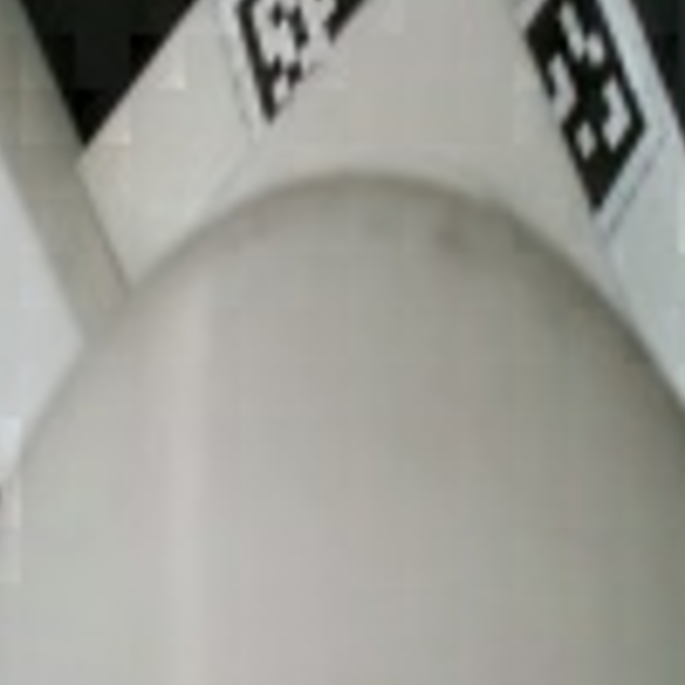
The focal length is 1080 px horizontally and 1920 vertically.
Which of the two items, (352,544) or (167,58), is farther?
(167,58)

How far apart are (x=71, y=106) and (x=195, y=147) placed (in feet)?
0.091

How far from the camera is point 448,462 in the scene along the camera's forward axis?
0.059 metres

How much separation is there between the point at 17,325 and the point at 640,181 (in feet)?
0.327

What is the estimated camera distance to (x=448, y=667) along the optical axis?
58 millimetres

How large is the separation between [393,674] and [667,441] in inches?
0.74

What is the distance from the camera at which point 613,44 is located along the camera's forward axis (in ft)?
0.568

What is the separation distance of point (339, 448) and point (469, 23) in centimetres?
7.1

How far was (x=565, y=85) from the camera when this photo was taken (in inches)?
6.64

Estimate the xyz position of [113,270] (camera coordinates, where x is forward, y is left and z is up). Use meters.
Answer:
(0.185, 0.039, 0.007)

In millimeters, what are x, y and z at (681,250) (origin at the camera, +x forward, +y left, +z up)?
(176, -55, 9)

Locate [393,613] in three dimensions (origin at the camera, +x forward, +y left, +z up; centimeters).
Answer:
(5.8, -0.3, -0.8)

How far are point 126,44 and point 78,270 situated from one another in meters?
0.029

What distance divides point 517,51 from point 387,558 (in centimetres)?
7.4

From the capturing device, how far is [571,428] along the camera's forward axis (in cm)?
6.0

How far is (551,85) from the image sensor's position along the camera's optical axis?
16.7 centimetres

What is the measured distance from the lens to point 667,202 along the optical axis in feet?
0.575

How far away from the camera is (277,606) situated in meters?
0.058

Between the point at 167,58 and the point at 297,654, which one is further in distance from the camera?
the point at 167,58

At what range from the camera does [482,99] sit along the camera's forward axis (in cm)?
12.5
